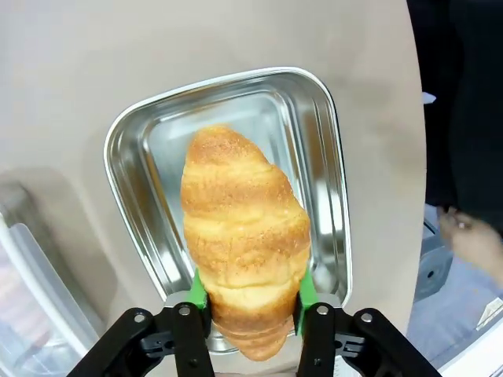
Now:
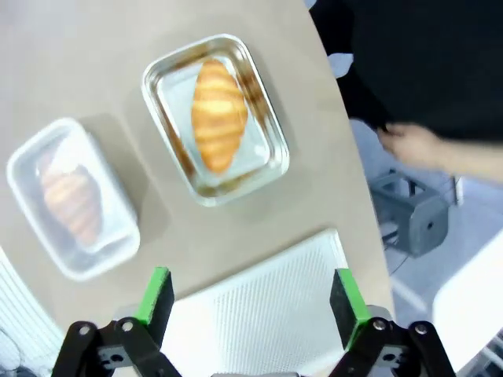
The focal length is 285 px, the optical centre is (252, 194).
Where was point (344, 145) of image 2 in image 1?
[408, 253]
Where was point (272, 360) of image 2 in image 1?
out of view
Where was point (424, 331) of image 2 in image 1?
on the gripper
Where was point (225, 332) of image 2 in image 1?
out of view
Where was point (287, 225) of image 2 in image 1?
hidden
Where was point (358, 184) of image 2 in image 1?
[405, 296]
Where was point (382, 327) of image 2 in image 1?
on the gripper
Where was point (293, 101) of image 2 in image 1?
[366, 193]
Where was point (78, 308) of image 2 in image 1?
out of view
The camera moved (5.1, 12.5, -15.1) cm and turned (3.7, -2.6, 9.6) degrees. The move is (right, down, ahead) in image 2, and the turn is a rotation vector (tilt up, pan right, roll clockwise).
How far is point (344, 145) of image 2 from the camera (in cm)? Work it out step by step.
Match in image 1: (408, 253)
Lens distortion: too large to triangulate
Depth by eye ≈ 41.1 cm
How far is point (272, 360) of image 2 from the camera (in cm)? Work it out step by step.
Match in image 1: out of view, so can't triangulate
Depth by eye ≈ 48.6 cm
